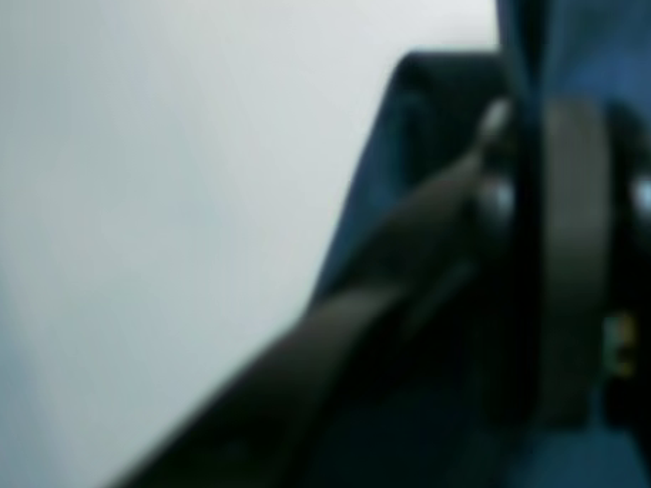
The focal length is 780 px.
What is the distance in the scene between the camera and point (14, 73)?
190mm

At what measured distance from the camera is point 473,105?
0.165 metres

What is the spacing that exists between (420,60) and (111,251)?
77 mm

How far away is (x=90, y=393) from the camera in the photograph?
182mm

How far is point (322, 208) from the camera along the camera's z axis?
172mm

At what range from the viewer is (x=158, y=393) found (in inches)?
7.05

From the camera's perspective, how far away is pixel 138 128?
18.3 centimetres

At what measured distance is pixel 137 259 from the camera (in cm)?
18.1

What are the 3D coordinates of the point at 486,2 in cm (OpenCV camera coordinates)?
(3.5, -5.3, 16.6)

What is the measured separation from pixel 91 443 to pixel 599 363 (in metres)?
0.119

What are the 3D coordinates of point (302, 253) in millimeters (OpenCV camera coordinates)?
(-4, 2, 173)

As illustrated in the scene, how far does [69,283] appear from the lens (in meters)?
0.184

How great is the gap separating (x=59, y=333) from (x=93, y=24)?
0.067 metres

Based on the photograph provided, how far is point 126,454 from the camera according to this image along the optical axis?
180mm

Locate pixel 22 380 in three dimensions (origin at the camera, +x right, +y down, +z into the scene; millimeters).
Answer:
(-59, 28, 186)
